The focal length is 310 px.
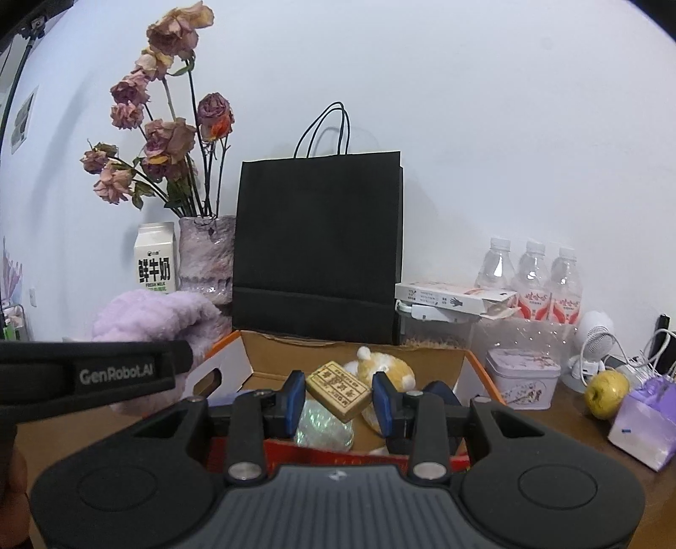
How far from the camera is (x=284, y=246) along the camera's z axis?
1.442 ft

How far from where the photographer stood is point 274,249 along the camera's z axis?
44.4 cm

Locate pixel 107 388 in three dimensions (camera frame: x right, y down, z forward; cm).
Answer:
(-8.0, 3.0, 8.5)

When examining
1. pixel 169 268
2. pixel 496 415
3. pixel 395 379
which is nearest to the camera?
pixel 496 415

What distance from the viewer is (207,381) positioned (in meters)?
0.337

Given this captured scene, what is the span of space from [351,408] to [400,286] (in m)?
0.304

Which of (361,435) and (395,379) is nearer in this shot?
(395,379)

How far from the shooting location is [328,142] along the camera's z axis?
497 mm

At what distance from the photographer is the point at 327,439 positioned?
24.8 cm

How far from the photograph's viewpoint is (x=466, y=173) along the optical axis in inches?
17.59

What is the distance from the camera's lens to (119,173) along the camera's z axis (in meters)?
0.384

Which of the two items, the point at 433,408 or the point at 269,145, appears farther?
the point at 269,145

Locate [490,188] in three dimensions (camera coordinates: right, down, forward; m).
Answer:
(0.245, -0.186, 0.441)

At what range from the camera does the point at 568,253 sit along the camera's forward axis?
39.9 centimetres

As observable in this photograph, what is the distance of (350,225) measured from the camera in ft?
1.325

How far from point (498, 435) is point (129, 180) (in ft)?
1.835

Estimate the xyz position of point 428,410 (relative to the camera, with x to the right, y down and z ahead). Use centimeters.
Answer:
(2.6, 3.1, 8.5)

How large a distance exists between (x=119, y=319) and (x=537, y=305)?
500 mm

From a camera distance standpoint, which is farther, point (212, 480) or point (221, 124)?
point (221, 124)

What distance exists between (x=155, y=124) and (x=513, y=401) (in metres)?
0.631

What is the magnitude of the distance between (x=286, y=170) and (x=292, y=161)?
1.6 cm

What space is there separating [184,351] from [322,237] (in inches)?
12.00

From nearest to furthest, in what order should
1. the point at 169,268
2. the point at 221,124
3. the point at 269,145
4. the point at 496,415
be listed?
the point at 496,415
the point at 221,124
the point at 169,268
the point at 269,145
